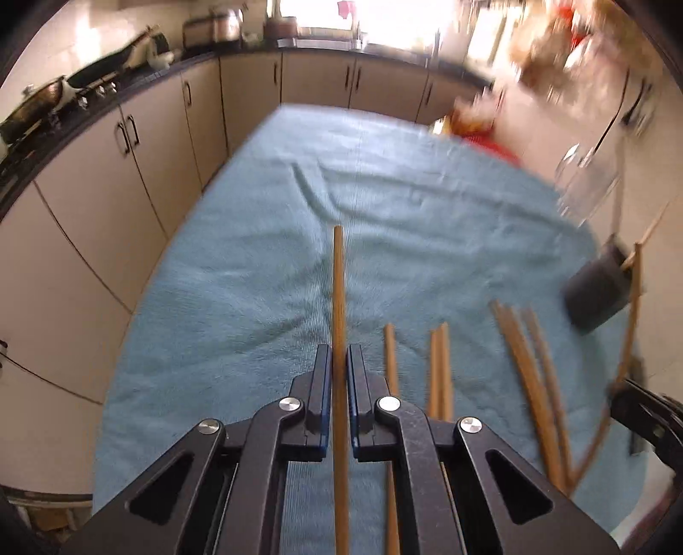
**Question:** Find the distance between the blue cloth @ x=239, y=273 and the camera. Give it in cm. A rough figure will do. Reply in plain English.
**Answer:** In camera coordinates, the blue cloth @ x=239, y=273 has a depth of 20 cm.

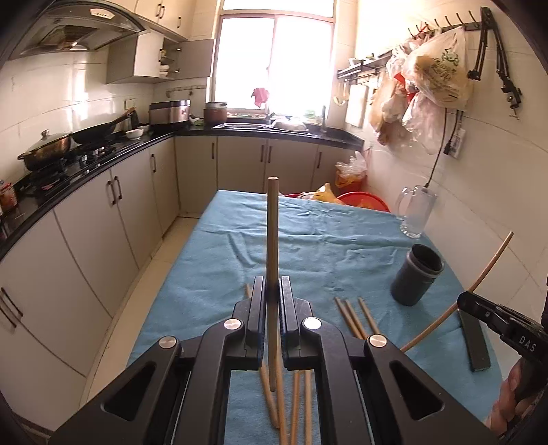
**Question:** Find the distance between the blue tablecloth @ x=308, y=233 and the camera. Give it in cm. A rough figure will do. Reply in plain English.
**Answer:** In camera coordinates, the blue tablecloth @ x=308, y=233 has a depth of 51 cm.

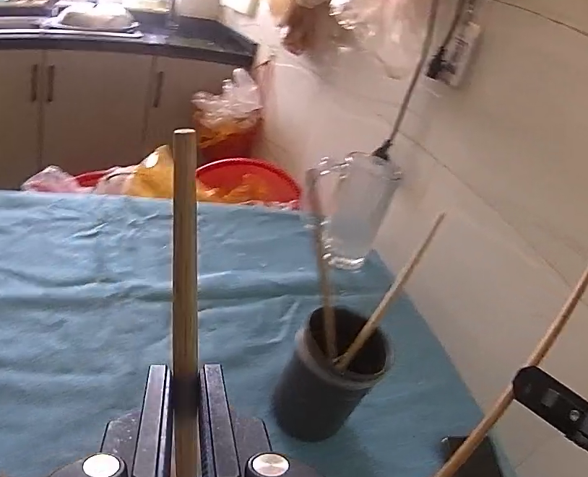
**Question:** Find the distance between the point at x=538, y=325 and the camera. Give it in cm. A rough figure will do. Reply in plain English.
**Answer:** In camera coordinates, the point at x=538, y=325 has a depth of 54 cm.

